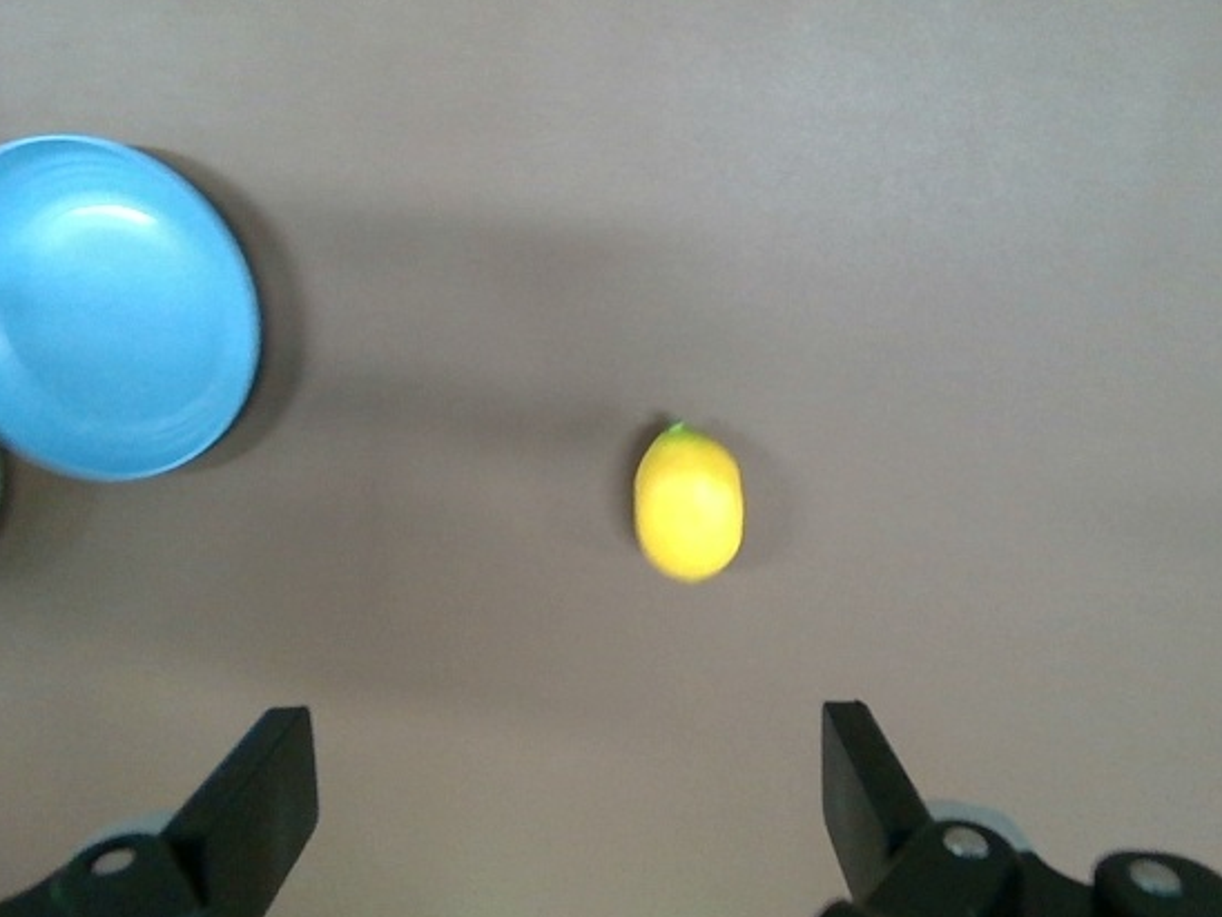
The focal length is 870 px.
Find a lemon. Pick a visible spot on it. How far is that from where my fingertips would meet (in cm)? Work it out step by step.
Where the fingertips would meet: at (570, 714), depth ≈ 16.4 cm
Lemon: at (687, 503), depth ≈ 45.0 cm
Forward = object depth − fingertip depth = 45.0 − 16.4 = 28.6 cm
Right of the fingertips ≈ 4.2 cm
Down from the fingertips ≈ -0.6 cm
Distance = √(forward² + right² + down²) = √(28.6² + 4.2² + (-0.6)²) = 28.9 cm
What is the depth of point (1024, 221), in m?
0.46
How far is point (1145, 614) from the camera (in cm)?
51.1
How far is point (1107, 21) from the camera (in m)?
0.43
